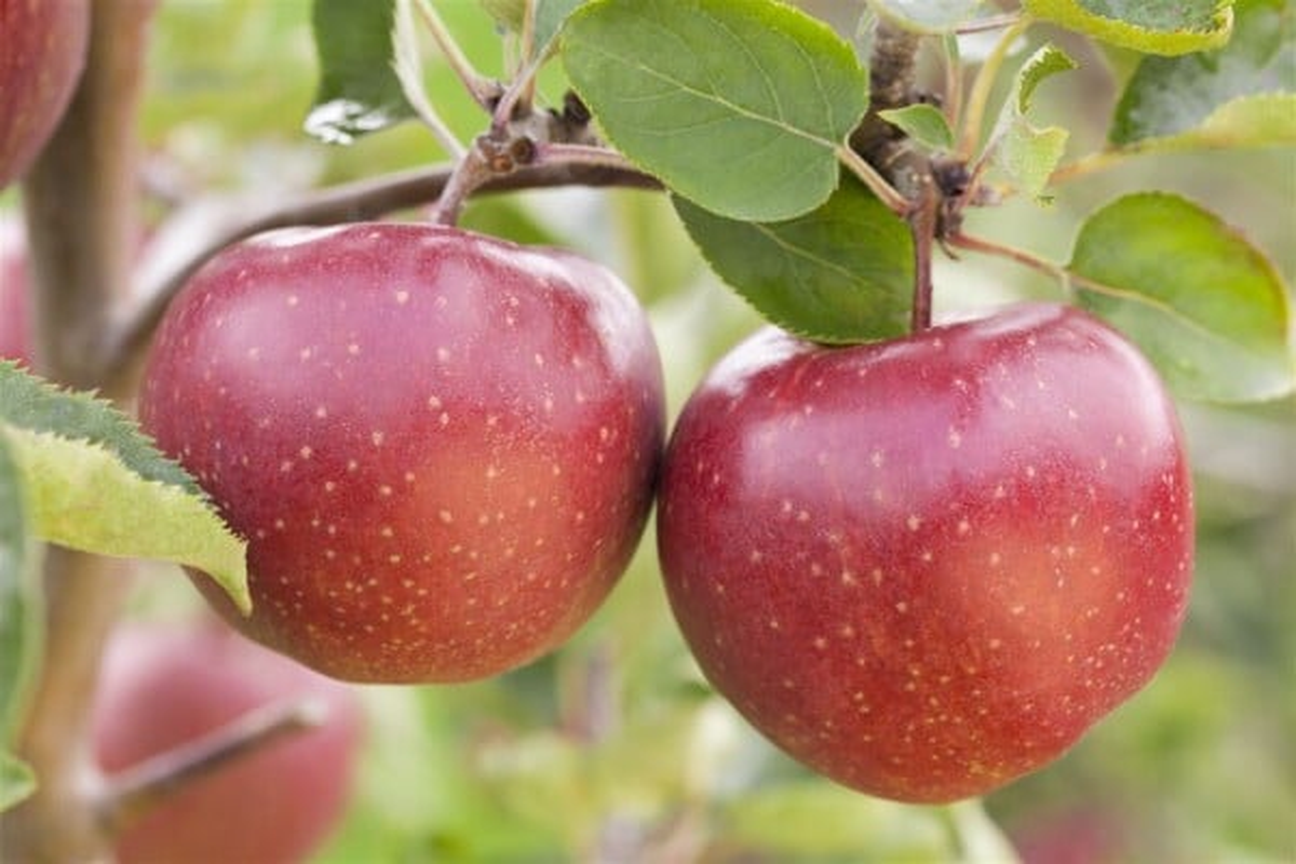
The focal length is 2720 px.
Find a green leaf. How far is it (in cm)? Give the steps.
Location: (817, 266)
Edges: (690, 234), (912, 286)
Span in pixels = sqrt((912 - 690)^2 + (286 - 234)^2) = 228 px
Physical span: about 3.5 cm
Distance from the camera = focal length * physical span / span in pixels = 2720 * 3.5 / 228 = 41.8 cm
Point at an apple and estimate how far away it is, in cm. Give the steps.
Location: (932, 543)
Edges: (668, 586), (1191, 504)
Span in pixels = sqrt((1191 - 668)^2 + (586 - 504)^2) = 529 px
Physical span: about 7.8 cm
Distance from the camera = focal length * physical span / span in pixels = 2720 * 7.8 / 529 = 40.1 cm
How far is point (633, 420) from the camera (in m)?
0.41
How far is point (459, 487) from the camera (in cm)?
38.7
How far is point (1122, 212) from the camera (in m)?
0.44
